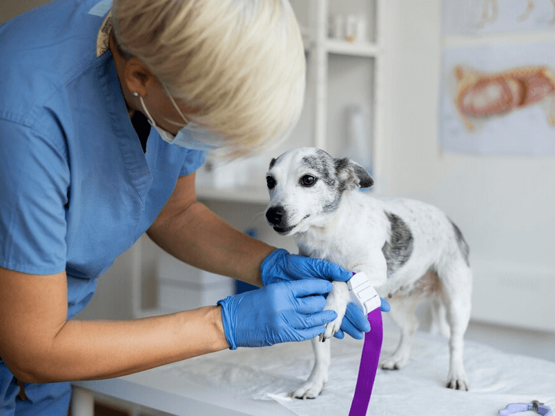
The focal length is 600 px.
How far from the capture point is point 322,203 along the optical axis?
3.82ft

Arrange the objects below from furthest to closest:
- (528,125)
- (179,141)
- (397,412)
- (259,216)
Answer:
(259,216), (528,125), (397,412), (179,141)

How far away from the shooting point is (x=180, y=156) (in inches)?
45.9

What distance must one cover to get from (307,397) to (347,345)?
39 centimetres

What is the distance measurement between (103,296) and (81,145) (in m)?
2.05

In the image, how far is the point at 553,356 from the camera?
208cm

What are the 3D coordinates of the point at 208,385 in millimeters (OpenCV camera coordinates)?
(-142, 364, 1227)

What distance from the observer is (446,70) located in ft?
7.11

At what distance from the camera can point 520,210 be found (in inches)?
82.2

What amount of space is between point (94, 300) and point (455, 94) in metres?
1.87

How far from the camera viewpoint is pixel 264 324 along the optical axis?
100cm

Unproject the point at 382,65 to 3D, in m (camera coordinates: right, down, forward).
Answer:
(0.39, -0.53, 2.23)

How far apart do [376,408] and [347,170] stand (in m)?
0.45

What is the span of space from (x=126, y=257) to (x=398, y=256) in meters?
1.68

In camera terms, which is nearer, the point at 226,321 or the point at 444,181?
the point at 226,321

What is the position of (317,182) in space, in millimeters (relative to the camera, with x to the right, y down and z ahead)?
(77, -50, 1162)

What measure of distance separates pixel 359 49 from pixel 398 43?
229 millimetres

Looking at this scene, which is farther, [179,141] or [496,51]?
[496,51]

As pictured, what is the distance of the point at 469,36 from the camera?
210 cm

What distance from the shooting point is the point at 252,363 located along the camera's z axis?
136 centimetres

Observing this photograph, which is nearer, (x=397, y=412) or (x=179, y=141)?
(x=179, y=141)

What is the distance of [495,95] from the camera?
6.81ft

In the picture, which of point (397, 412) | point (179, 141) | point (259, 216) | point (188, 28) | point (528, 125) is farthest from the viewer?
point (259, 216)
